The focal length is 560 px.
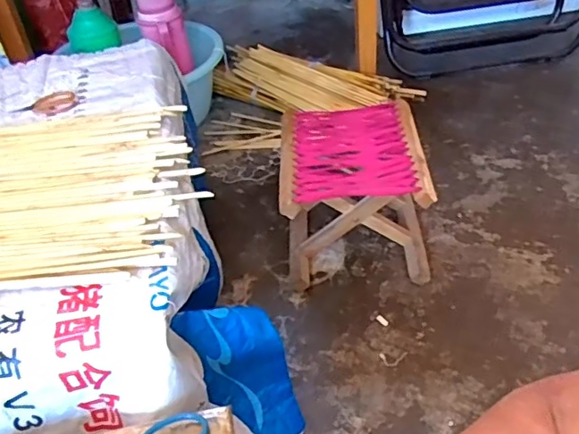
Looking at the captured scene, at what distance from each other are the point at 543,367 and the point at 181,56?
1.139m

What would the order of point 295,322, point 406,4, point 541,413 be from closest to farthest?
point 541,413, point 295,322, point 406,4

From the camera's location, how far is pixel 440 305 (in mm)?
1017

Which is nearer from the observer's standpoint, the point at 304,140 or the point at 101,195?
the point at 101,195

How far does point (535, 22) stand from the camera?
1.841m

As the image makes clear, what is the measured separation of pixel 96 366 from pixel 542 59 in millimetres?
1513

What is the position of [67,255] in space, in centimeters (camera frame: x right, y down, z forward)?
(-29.2, 5.1, 73.5)

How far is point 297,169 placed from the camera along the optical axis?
100.2cm

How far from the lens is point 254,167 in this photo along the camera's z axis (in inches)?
54.65

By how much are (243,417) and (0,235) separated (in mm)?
428

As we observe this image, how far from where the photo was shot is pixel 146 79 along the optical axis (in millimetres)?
1103

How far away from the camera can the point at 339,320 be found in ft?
3.310

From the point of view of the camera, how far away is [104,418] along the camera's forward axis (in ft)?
2.237

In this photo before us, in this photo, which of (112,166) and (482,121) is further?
(482,121)

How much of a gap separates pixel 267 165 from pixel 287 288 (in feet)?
1.370

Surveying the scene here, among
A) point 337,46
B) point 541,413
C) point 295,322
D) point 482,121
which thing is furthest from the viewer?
point 337,46

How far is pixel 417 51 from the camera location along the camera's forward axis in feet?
5.293

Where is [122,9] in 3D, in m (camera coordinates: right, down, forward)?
(-0.604, -0.754, 2.025)

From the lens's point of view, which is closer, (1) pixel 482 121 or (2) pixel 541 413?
(2) pixel 541 413

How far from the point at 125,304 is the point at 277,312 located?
409 millimetres

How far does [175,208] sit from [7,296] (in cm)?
24.3

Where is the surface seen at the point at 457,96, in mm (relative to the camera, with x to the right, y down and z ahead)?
(463, -332, 1542)

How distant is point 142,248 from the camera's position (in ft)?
2.431
